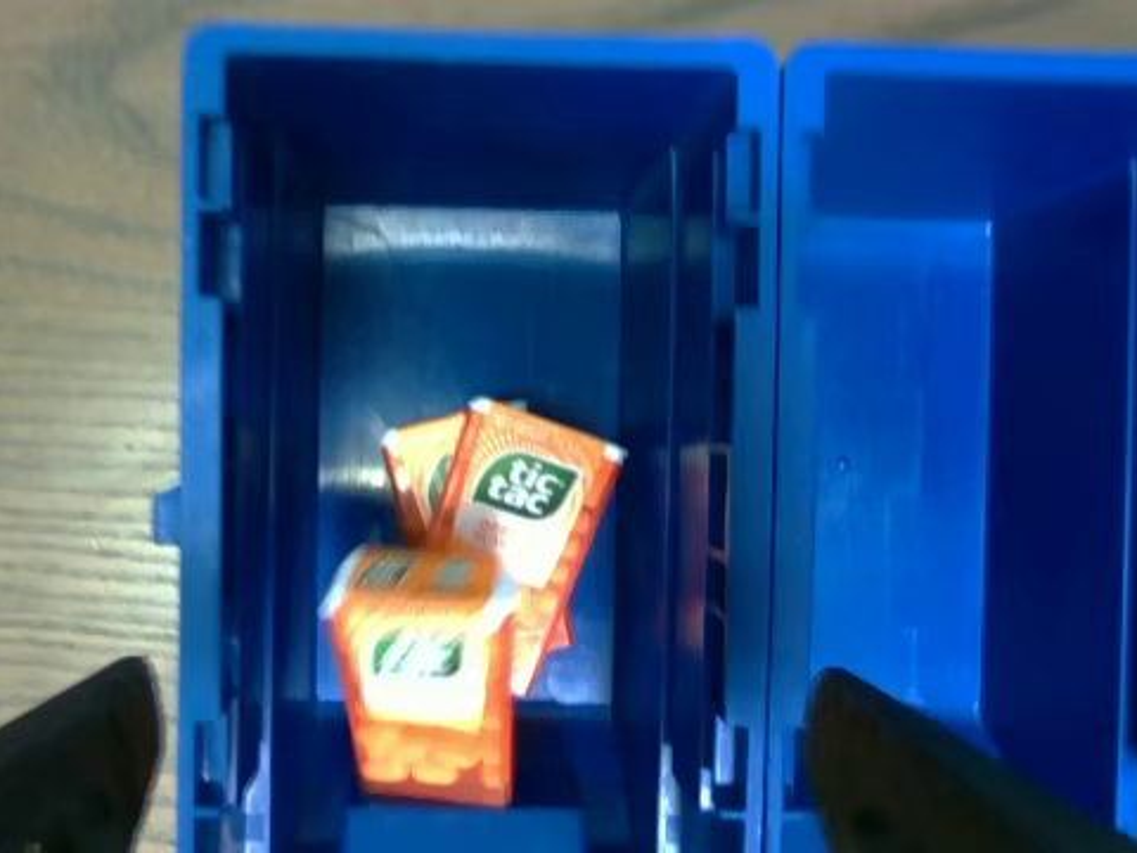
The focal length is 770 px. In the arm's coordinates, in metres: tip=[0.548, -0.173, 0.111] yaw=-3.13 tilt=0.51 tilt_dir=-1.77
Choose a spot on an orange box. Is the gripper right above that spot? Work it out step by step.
Orange box: at (418, 607)
Where the gripper would land: (453, 613)
Gap right in the image ≈ -0.008 m
Gap up in the image ≈ 0.001 m
Image right, in the arm's axes = (cos(yaw), sin(yaw)) = (cos(-3.13), sin(-3.13)) = (-1.000, -0.012)
Image up, in the arm's axes = (-sin(yaw), cos(yaw)) = (0.012, -1.000)
Move = gap right × image right + gap up × image up = -0.008 × (-1.000, -0.012) + 0.001 × (0.012, -1.000) = (0.008, -0.001) m
Goal = tip + move = (0.548, -0.173) + (0.008, -0.001) = (0.556, -0.174) m
Length of the move = √(0.008² + (-0.001)²) = 0.008 m
Lined up (within 0.02 m)? 0.008 < 0.02, so yes
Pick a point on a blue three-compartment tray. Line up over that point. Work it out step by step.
Blue three-compartment tray: at (849, 271)
Where the gripper would land: (453, 613)
Gap right in the image ≈ 0.110 m
Gap up in the image ≈ 0.084 m
Image right, in the arm's axes = (cos(yaw), sin(yaw)) = (cos(-3.13), sin(-3.13)) = (-1.000, -0.012)
Image up, in the arm's axes = (-sin(yaw), cos(yaw)) = (0.012, -1.000)
Move = gap right × image right + gap up × image up = 0.110 × (-1.000, -0.012) + 0.084 × (0.012, -1.000) = (-0.109, -0.085) m
Goal = tip + move = (0.548, -0.173) + (-0.109, -0.085) = (0.439, -0.258) m
Length of the move = √((-0.109)² + (-0.085)²) = 0.138 m
Lined up before the move (within 0.02 m)? 0.138 ≥ 0.02, so no
